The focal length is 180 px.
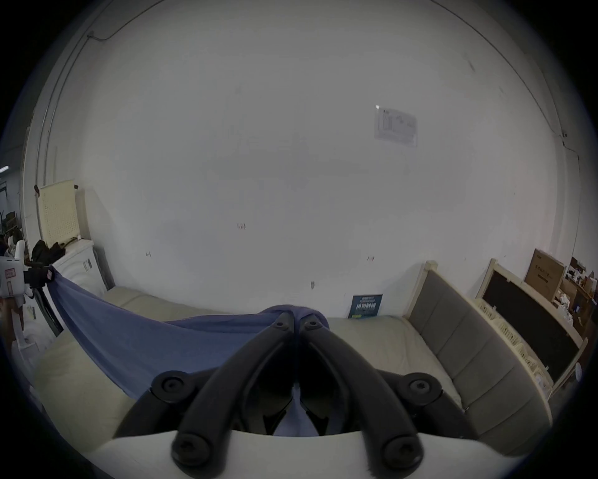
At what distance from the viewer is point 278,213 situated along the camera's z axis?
28.76 inches

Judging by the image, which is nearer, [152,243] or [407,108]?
[407,108]

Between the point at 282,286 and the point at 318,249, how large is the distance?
25.5 centimetres

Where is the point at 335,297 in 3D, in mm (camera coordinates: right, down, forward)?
(186, 291, 858)

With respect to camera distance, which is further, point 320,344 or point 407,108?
point 407,108

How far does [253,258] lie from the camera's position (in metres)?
0.793

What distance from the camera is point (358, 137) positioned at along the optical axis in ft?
2.066

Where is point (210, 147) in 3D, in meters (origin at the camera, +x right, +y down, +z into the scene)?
(-0.387, -0.402, 0.638)

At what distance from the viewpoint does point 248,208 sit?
72.4 centimetres

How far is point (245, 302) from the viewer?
0.868m

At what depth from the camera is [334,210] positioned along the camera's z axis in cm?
72.6

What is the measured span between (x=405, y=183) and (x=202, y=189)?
0.910 meters

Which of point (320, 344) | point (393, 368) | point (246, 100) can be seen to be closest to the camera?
point (320, 344)

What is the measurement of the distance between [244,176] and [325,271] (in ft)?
1.823

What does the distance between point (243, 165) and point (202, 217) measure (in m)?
0.303

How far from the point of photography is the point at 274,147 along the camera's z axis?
64.7 centimetres

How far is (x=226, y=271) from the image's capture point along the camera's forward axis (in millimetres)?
815

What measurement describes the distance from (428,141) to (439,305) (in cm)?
76.5

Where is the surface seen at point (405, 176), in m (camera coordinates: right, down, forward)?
(0.479, -0.283, 0.673)

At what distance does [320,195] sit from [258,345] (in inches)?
26.93

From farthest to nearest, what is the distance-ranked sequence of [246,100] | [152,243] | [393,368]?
[152,243], [246,100], [393,368]

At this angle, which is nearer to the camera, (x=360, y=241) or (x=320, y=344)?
(x=320, y=344)

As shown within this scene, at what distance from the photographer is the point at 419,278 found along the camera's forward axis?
31.94 inches
